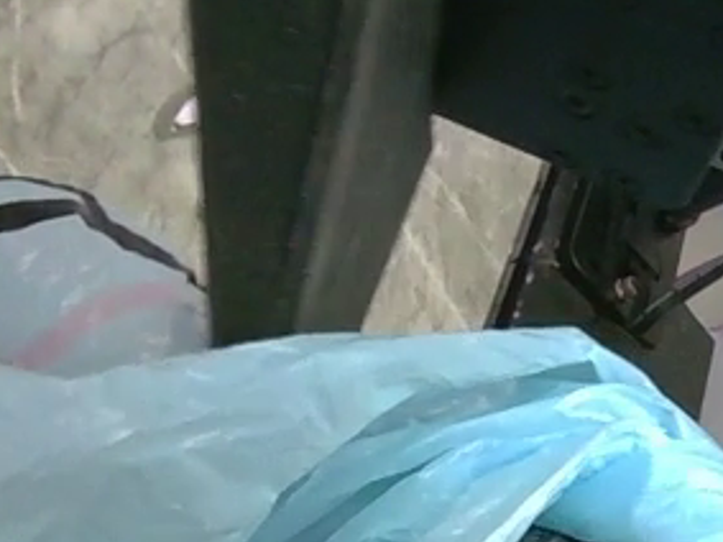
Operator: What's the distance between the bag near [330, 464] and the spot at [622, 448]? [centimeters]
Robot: 2.8 centimetres or so.
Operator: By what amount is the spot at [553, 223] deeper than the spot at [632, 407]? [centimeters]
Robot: Roughly 38.2 centimetres.
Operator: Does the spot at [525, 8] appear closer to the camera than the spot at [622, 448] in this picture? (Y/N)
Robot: N
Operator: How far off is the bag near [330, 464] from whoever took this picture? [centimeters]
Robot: Roughly 10.8 centimetres from the viewpoint.
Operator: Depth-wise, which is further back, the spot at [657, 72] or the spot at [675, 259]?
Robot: The spot at [675, 259] is the more distant one.
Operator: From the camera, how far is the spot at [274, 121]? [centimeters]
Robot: It's about 11.0 centimetres away.
